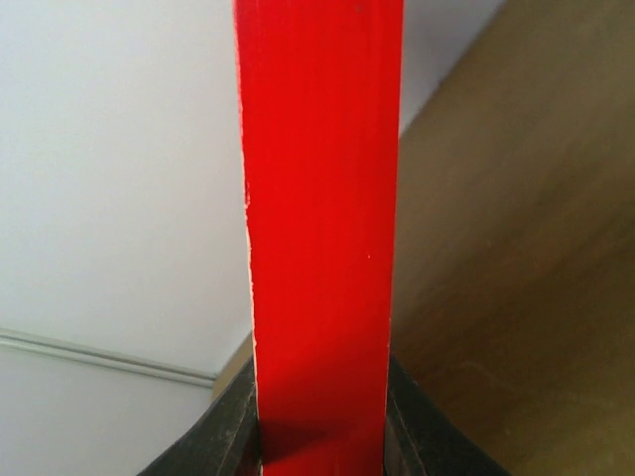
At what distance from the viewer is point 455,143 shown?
0.390 metres

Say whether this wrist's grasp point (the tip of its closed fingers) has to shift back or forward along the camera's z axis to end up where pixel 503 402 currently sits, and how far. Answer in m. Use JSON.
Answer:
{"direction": "forward", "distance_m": 0.155}

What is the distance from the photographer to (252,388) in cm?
7.1

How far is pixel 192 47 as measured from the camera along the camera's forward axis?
1.476 feet

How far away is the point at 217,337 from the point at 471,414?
0.664m

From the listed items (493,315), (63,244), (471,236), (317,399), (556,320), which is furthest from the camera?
(63,244)

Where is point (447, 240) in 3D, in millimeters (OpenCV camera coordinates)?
(116, 1, 350)

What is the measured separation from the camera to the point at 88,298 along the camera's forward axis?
0.729m

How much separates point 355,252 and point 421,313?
0.308 metres

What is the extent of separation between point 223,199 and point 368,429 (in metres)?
0.568

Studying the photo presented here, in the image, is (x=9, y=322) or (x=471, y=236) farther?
(x=9, y=322)

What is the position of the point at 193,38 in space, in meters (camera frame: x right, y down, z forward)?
(-0.144, -0.232, 0.444)

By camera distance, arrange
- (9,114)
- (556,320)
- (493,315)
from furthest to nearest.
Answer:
(9,114), (493,315), (556,320)

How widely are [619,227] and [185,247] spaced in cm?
59.3

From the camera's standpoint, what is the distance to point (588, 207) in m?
0.244

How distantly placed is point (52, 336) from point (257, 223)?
36.97 inches

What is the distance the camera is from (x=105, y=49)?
0.443 meters

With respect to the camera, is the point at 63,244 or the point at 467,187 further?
the point at 63,244

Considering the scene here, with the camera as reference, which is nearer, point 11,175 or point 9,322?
point 11,175

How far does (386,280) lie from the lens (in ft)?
0.208

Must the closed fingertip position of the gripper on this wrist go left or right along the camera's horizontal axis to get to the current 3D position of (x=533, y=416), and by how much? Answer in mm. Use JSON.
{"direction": "right", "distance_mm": 128}

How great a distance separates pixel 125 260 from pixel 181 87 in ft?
1.102

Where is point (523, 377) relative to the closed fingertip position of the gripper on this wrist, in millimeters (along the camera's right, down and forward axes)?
(129, 55, 148)

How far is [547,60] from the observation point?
1.043ft

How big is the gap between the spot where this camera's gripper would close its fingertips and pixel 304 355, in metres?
0.034

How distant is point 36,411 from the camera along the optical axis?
73.3 cm

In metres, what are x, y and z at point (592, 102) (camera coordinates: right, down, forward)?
(0.190, -0.095, 0.267)
